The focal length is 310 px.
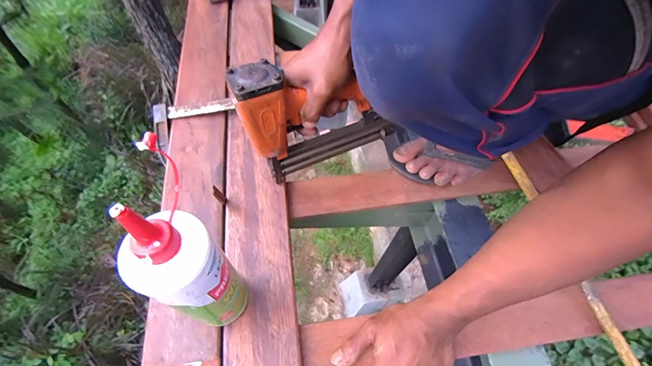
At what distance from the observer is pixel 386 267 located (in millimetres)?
1804

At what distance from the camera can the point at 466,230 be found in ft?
1.608

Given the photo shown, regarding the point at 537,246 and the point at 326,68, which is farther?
the point at 326,68

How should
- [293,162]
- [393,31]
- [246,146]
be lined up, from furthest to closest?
[246,146] → [293,162] → [393,31]

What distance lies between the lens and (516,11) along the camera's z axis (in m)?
0.147

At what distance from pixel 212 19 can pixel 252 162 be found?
15.48 inches

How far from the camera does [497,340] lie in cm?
39.8

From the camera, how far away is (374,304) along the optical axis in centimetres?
230.4

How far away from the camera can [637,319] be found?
425 mm

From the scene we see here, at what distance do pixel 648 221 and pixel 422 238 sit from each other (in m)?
0.408

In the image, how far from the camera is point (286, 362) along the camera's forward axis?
36.1cm

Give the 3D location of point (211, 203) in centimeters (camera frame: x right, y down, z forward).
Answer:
(-16.8, 3.1, 46.0)

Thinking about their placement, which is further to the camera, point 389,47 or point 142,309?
point 142,309

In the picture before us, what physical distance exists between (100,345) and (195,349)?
215.3 cm

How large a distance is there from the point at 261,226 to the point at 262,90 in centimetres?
19.5

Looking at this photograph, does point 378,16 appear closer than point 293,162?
Yes

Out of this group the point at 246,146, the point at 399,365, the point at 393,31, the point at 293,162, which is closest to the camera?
the point at 393,31

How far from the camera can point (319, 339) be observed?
0.391 meters

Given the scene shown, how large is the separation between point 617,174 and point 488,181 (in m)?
0.275

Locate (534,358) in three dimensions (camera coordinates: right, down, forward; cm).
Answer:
(26.2, 22.1, 39.6)

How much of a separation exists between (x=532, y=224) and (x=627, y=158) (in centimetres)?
8.8

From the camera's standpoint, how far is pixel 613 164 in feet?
0.830

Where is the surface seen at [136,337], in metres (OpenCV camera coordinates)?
(-1.131, 0.923, 1.881)
